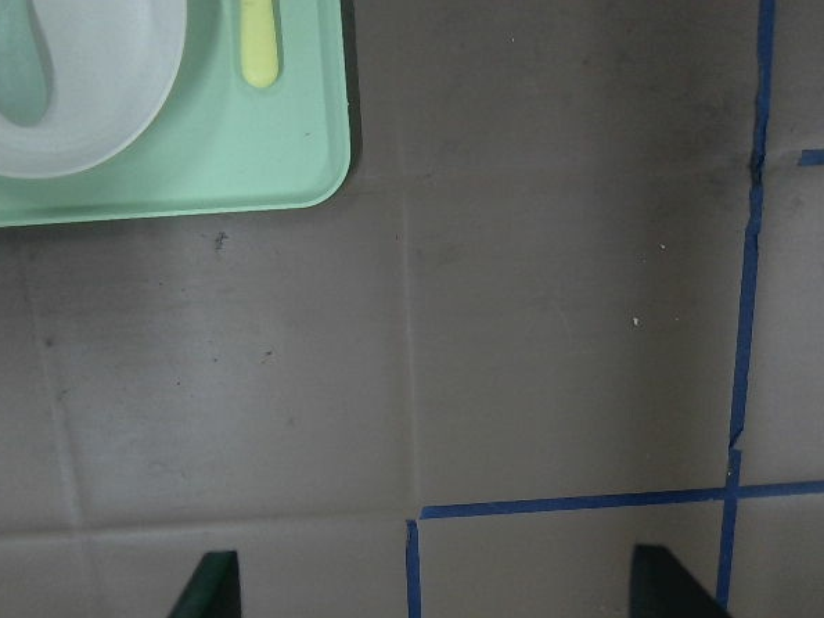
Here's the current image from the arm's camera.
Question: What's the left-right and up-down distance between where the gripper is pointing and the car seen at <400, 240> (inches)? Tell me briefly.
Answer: I don't see any car in this image.

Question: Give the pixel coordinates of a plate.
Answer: <92, 82>

